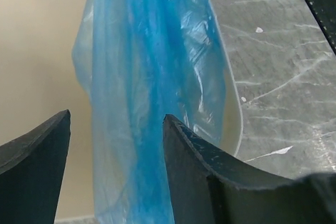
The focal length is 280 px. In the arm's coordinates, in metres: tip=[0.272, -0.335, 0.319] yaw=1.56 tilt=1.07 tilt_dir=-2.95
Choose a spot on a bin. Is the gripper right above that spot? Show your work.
Bin: pixel (14, 57)
Going straight down, the gripper lands at: (135, 122)
Gap right in the picture ≈ -0.145 m
Gap up in the picture ≈ 0.066 m
Picture right, in the arm's axes = (cos(yaw), sin(yaw)) = (cos(1.56), sin(1.56)) = (0.011, 1.000)
Picture up, in the arm's axes = (-sin(yaw), cos(yaw)) = (-1.000, 0.011)
Move = gap right × picture right + gap up × picture up = -0.145 × (0.011, 1.000) + 0.066 × (-1.000, 0.011) = (-0.068, -0.144) m
Goal = tip + move = (0.272, -0.335) + (-0.068, -0.144) = (0.204, -0.479) m
Length of the move = √((-0.068)² + (-0.144)²) = 0.159 m
Lined up (within 0.02 m)? 0.159 ≥ 0.02, so no
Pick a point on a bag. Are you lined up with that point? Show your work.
Bag: pixel (150, 57)
Going straight down, the gripper lands at: (135, 122)
Gap right in the picture ≈ 0.009 m
Gap up in the picture ≈ 0.042 m
Picture right, in the arm's axes = (cos(yaw), sin(yaw)) = (cos(1.56), sin(1.56)) = (0.011, 1.000)
Picture up, in the arm's axes = (-sin(yaw), cos(yaw)) = (-1.000, 0.011)
Move = gap right × picture right + gap up × picture up = 0.009 × (0.011, 1.000) + 0.042 × (-1.000, 0.011) = (-0.042, 0.009) m
Goal = tip + move = (0.272, -0.335) + (-0.042, 0.009) = (0.230, -0.326) m
Length of the move = √((-0.042)² + 0.009²) = 0.043 m
Lined up (within 0.02 m)? 0.043 ≥ 0.02, so no
